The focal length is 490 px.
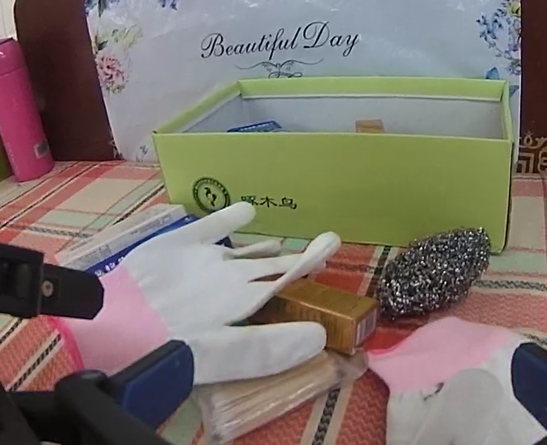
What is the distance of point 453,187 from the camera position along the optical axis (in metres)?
0.317

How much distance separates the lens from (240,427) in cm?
23.3

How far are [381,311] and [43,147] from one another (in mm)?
550

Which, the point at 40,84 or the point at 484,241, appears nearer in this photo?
the point at 484,241

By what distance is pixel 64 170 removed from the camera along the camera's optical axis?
25.01 inches

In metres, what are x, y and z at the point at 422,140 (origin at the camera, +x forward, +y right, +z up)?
(0.308, 0.095, 0.053)

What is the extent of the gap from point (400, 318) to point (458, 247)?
5.7 cm

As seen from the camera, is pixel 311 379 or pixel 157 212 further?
pixel 157 212

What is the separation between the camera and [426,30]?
0.420 m

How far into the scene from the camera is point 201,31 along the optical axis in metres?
0.504

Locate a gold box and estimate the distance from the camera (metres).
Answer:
(329, 313), 0.271 metres

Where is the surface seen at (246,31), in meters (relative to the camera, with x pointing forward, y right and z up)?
(0.487, -0.032, 0.196)

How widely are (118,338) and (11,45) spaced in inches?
20.12

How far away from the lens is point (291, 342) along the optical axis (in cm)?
25.1

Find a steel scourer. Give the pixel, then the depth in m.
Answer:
[433, 273], 0.283 m

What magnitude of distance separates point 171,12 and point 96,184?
0.694 ft

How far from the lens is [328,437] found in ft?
0.756

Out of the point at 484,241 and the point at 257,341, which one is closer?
the point at 257,341

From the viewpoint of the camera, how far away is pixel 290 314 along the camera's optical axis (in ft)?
0.934
